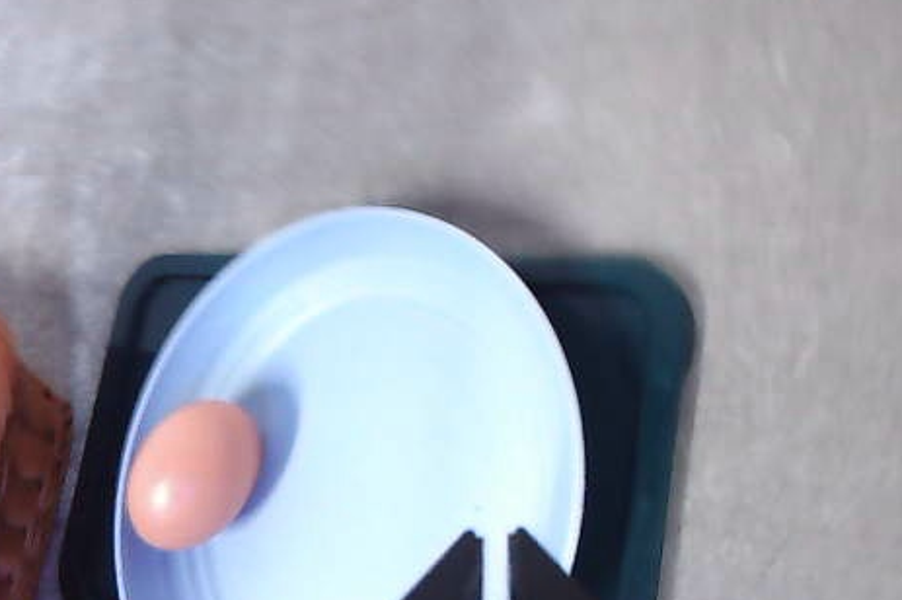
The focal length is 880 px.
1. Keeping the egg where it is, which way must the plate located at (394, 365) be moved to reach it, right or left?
Left.
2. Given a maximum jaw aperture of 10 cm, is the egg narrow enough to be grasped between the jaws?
Yes.
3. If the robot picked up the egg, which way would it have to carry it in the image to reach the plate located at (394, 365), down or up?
Up.
